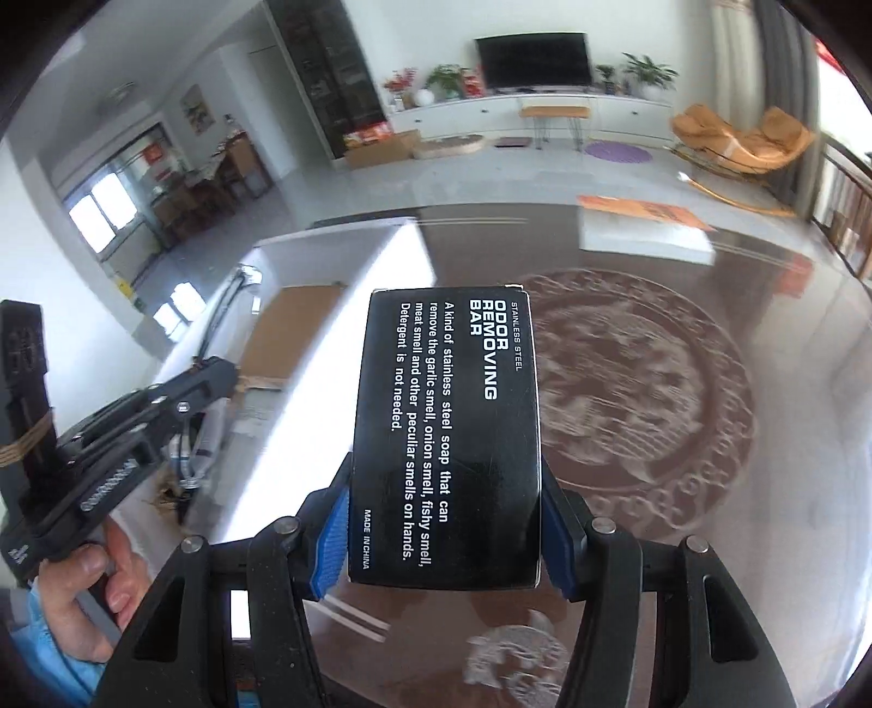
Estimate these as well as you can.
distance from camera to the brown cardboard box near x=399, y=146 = 2.31 metres
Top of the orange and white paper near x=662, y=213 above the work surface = 0.03 metres
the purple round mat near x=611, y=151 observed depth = 1.78 metres
